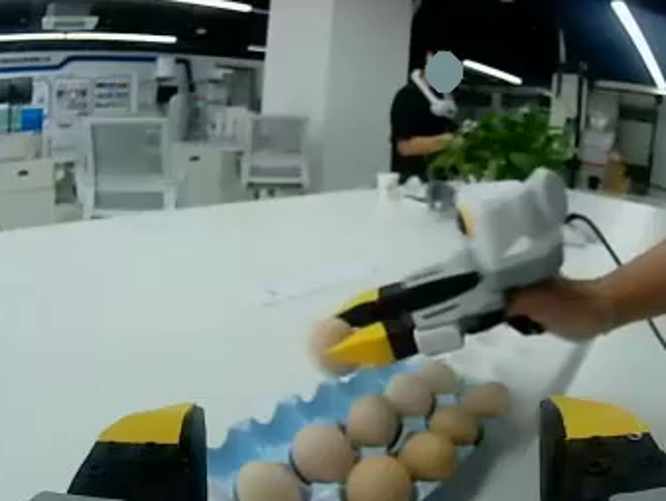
### depth from camera for the potted plant near (509, 144)
Report lengths in cm. No need to be exact. Tell me briefly.
The distance between the lens and the potted plant near (509, 144) is 94cm.

### Is the camera closer to the tray near (237, 444) than to the white table near (115, 302)? (Y/N)
Y

### how far away is the tray near (237, 444) from the potted plant near (509, 144)
Report lengths in cm. No need to be exact. Tell me briefly.
The tray near (237, 444) lies at a distance from the potted plant near (509, 144) of about 92cm.

### Which is farther away in this picture, the egg near (324, 340) or pixel (32, 121)? Tell me briefly.
Between the egg near (324, 340) and pixel (32, 121), the object deeper in the scene is pixel (32, 121).

### At what distance from the camera does pixel (659, 62) appear in cm? No need to be exact. Tell me briefly.
The camera sees pixel (659, 62) at a depth of 386cm.

### Find the distance between pixel (590, 350) and the camera. Report lengths in cm. No need to be exact. Tell me briefly.
Seen from the camera, pixel (590, 350) lies at a depth of 46cm.

### How far does the camera sit from pixel (335, 62) in cm? No need to be exact. Tell me briefly.
From the lens, pixel (335, 62) is about 337cm away.

### Looking at this photo, what's the depth of pixel (584, 292) in cm? No need to be exact. Tell me briefly.
The distance from the camera to pixel (584, 292) is 27cm.

